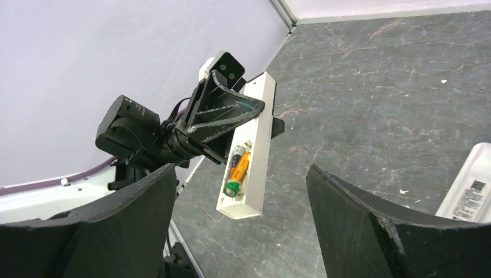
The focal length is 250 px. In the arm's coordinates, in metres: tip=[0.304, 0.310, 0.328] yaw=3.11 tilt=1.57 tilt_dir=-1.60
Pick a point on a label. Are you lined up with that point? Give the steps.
Label: pixel (476, 190)
Where the gripper would land if it went straight down: (384, 267)
Error right in the picture ≈ 0.133 m
Error up in the picture ≈ 0.062 m
Picture right, in the arm's axes = (cos(yaw), sin(yaw)) = (cos(3.11), sin(3.11)) = (-1.000, 0.032)
Picture up, in the arm's axes = (-sin(yaw), cos(yaw)) = (-0.032, -1.000)
Move = error right × picture right + error up × picture up = 0.133 × (-1.000, 0.032) + 0.062 × (-0.032, -1.000) = (-0.135, -0.058) m
Goal = tip + move = (0.304, 0.310) + (-0.135, -0.058) = (0.169, 0.252) m
Distance to move = √((-0.135)² + (-0.058)²) = 0.147 m
Lined up (within 0.02 m)? 0.147 ≥ 0.02, so no
